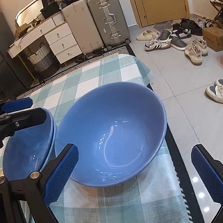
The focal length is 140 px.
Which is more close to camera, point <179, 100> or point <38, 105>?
point <38, 105>

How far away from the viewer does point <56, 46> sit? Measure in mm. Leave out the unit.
1837

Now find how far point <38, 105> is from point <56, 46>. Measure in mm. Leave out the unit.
1659

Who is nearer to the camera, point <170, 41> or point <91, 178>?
point <91, 178>

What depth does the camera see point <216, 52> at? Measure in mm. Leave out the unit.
1082

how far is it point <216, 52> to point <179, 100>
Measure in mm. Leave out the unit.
845

